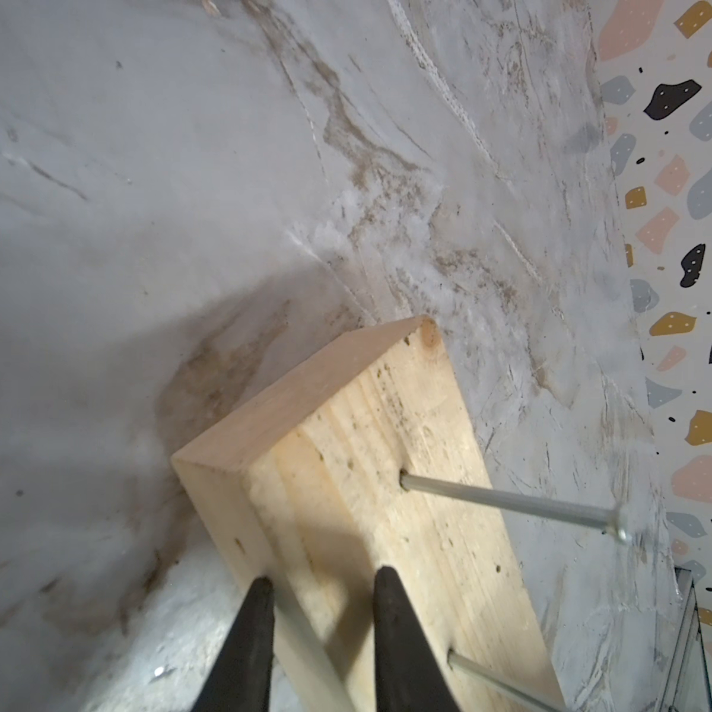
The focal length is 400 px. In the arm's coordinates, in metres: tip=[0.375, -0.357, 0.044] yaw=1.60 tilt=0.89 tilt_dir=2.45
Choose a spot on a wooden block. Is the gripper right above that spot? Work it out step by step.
Wooden block: at (289, 473)
Going straight down, the gripper lands at: (308, 597)
Offset right in the picture ~ -0.013 m
Offset up in the picture ~ 0.028 m
Picture right, in the arm's axes = (cos(yaw), sin(yaw)) = (cos(1.60), sin(1.60)) = (-0.029, 1.000)
Picture up, in the arm's axes = (-sin(yaw), cos(yaw)) = (-1.000, -0.029)
Move = offset right * picture right + offset up * picture up = -0.013 * (-0.029, 1.000) + 0.028 * (-1.000, -0.029) = (-0.028, -0.014) m
New position = tip + move = (0.375, -0.357) + (-0.028, -0.014) = (0.347, -0.371) m
Distance to move = sqrt((-0.028)**2 + (-0.014)**2) = 0.031 m
Lined up (within 0.02 m)? 0.031 >= 0.02, so no
